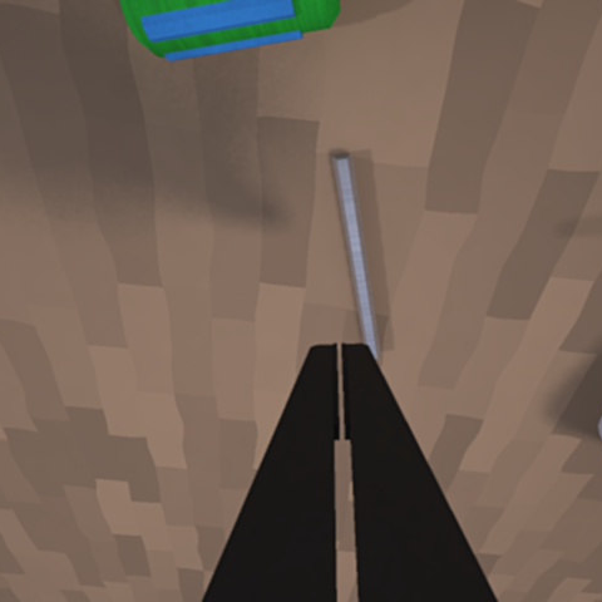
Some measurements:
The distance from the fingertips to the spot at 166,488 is 18.7 cm.
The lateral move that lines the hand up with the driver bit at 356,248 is 0.7 cm right.
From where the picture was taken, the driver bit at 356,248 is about 14.7 cm away.
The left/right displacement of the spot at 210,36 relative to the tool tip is 2.9 cm left.
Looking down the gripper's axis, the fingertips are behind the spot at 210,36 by 3.3 cm.
